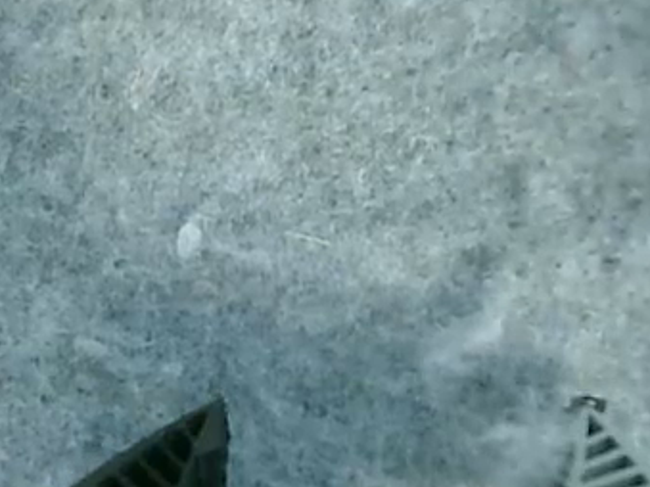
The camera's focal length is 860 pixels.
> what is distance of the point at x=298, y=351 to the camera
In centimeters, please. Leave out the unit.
14.1
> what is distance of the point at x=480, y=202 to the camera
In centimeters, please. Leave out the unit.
14.1
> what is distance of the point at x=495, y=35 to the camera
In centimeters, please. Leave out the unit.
14.6
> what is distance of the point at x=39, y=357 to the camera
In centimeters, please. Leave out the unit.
14.7
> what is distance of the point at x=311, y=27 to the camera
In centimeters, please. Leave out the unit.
15.1
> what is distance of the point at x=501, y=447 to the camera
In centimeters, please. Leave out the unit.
13.4
